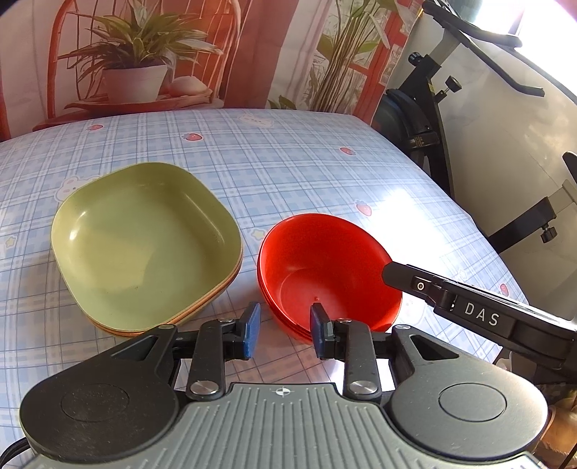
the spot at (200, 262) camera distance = 20.9 cm
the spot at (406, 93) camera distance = 70.4 cm
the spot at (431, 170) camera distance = 70.3 cm
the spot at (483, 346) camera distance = 22.8 cm
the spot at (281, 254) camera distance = 20.8 cm
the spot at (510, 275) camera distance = 33.9 cm
